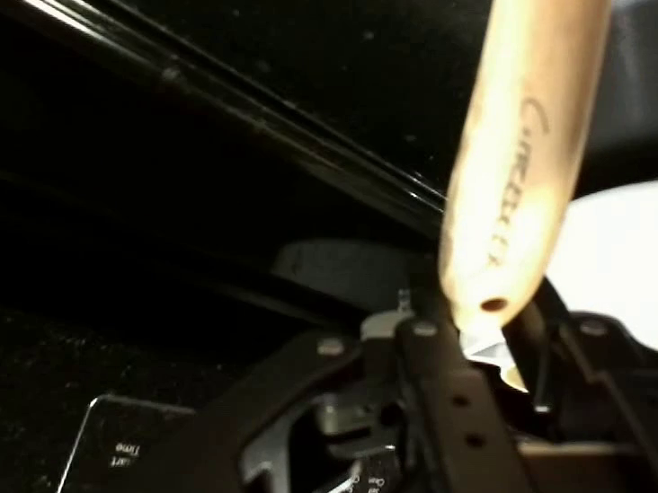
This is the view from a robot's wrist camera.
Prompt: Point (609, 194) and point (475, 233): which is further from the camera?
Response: point (609, 194)

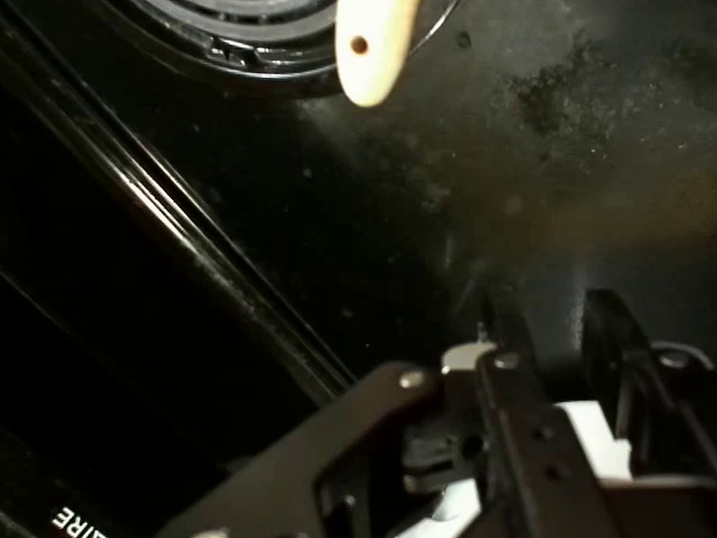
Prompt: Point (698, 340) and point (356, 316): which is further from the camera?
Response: point (356, 316)

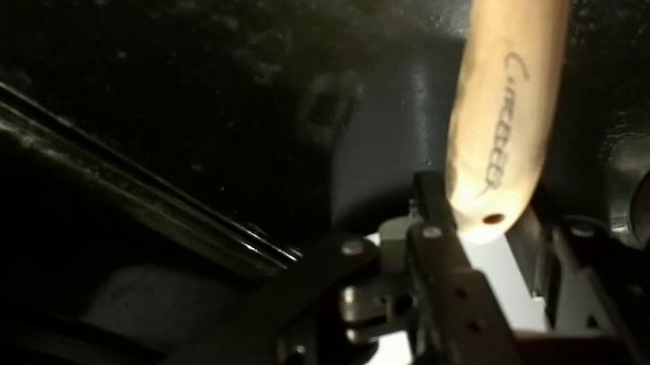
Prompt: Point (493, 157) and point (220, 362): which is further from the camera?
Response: point (493, 157)

